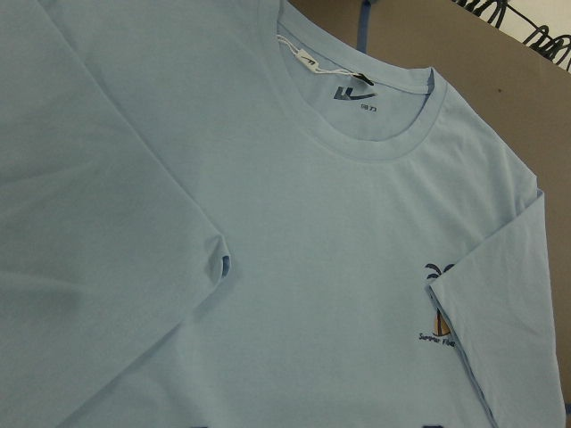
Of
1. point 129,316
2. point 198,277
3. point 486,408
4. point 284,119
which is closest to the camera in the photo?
point 129,316

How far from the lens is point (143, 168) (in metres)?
0.244

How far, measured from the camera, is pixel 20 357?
0.199m

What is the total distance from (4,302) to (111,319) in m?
0.050

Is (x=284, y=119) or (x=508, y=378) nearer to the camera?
(x=284, y=119)

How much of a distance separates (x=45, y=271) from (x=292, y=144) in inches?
6.86

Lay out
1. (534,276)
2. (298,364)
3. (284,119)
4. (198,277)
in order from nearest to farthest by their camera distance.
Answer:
1. (198,277)
2. (298,364)
3. (284,119)
4. (534,276)

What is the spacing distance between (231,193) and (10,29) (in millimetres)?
150

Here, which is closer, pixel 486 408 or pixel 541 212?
pixel 486 408

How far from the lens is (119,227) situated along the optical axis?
0.232 m

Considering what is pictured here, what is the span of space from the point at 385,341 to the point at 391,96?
0.666 feet

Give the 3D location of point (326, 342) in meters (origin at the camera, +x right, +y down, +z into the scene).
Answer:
(0.028, 0.087, 0.285)

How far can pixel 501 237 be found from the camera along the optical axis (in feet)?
1.298

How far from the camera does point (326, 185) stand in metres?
0.308

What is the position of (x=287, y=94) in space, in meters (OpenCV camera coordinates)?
(0.001, -0.090, 0.305)

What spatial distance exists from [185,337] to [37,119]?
0.472 feet

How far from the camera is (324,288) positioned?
29.1 cm

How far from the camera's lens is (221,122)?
27.5 cm

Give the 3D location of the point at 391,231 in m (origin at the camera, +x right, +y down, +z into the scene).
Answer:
(0.084, 0.012, 0.331)

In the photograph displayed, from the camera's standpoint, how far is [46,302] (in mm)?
209

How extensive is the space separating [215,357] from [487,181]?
0.310 m

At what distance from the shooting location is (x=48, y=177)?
219 millimetres

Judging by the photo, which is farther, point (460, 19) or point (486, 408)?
point (460, 19)
